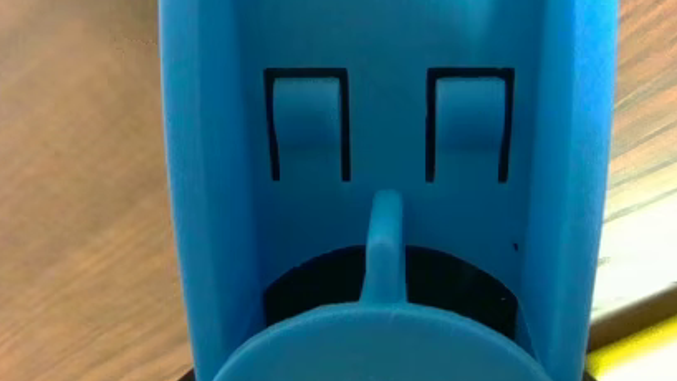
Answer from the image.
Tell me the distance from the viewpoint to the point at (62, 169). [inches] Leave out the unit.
9
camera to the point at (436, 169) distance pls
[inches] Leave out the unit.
3
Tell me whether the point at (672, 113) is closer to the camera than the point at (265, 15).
No.
